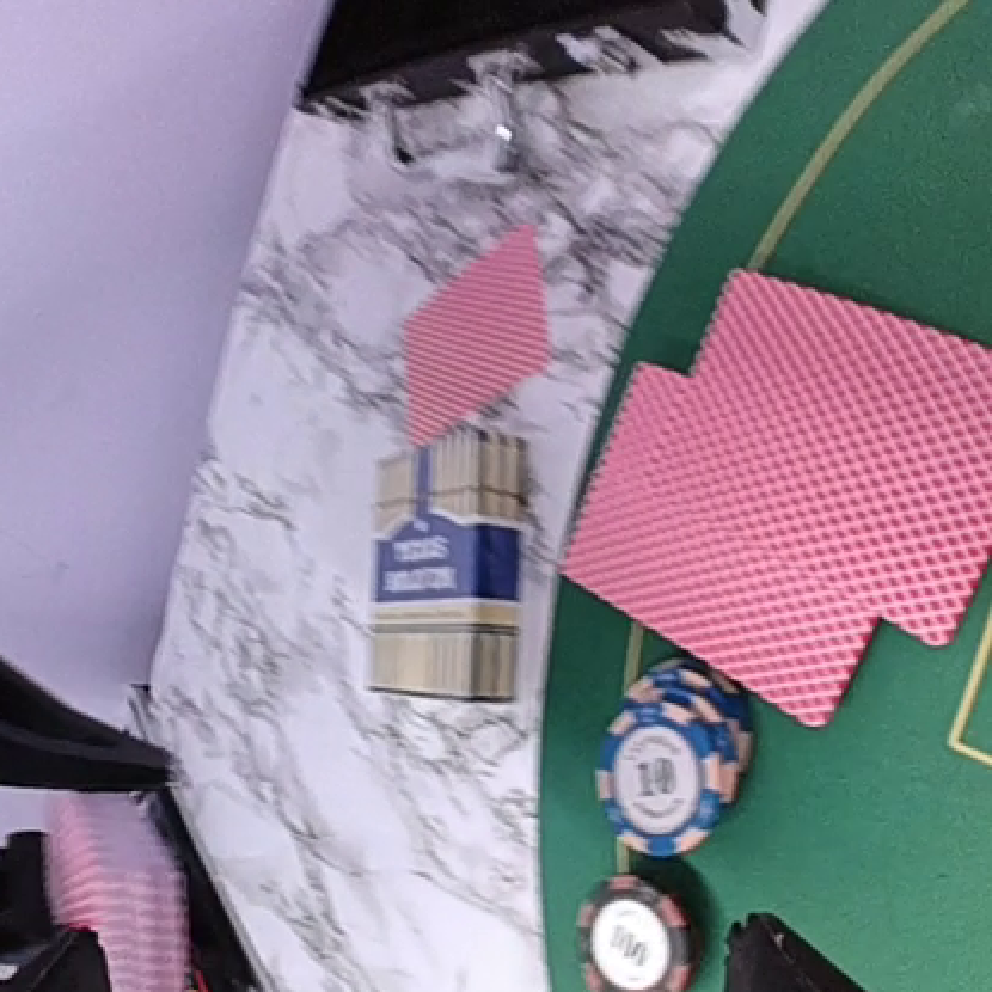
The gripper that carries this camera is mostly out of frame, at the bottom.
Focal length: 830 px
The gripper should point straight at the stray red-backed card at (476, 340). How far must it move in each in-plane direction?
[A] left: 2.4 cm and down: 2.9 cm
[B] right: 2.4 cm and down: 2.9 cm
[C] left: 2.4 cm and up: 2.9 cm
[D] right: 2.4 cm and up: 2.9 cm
D
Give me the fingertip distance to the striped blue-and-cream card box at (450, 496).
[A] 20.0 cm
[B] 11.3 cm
A
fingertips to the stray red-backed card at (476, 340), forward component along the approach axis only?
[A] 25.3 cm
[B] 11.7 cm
A
